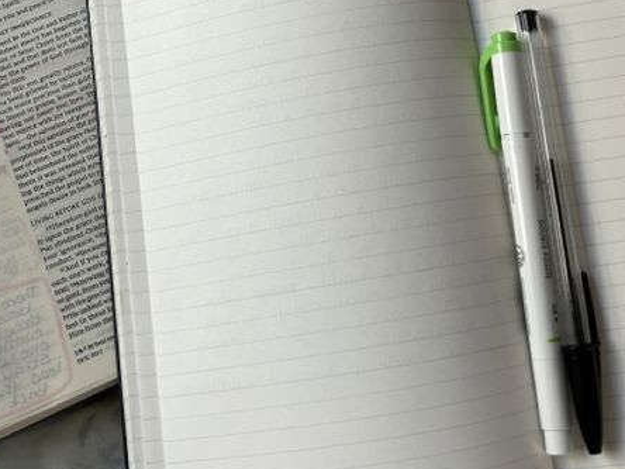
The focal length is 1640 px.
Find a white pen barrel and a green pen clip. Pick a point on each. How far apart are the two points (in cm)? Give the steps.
White pen barrel: at (531, 251), depth ≈ 53.1 cm
Green pen clip: at (489, 83), depth ≈ 55.4 cm
Offset across the image ≈ 5.4 cm
Depth offset = 55.4 - 53.1 = 2.3 cm
Distance = sqrt(offset across the image^2 + depth offset^2) = sqrt(5.4^2 + 2.3^2) = 5.9 cm
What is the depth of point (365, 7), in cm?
55.0
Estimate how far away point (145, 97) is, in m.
0.560
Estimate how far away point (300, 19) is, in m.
0.547
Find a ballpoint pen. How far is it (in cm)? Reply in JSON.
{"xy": [563, 237], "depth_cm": 53.7}
